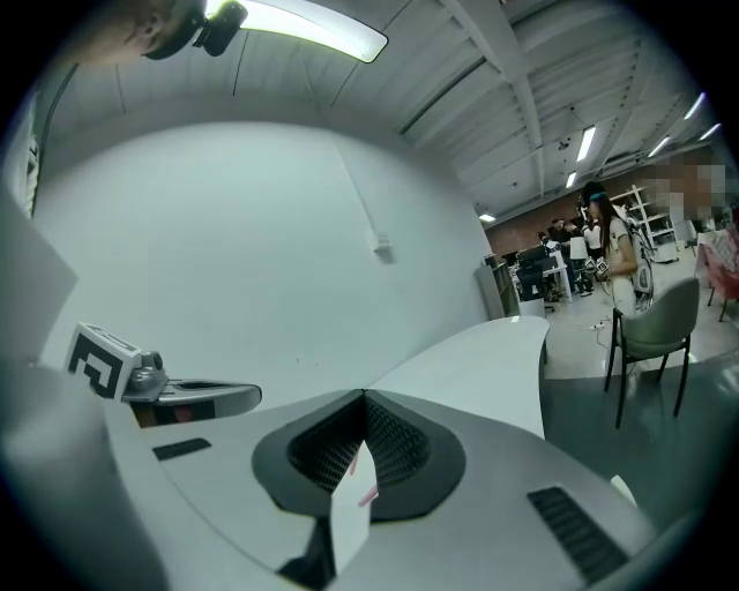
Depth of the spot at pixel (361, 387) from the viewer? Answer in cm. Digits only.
64.5

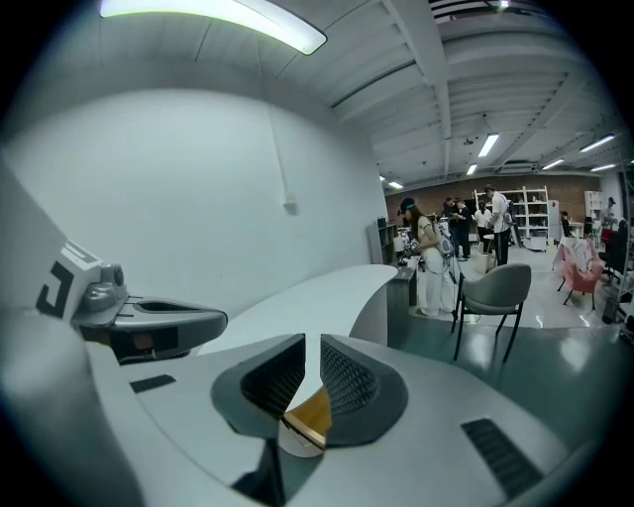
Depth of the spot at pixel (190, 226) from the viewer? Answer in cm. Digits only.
59.2

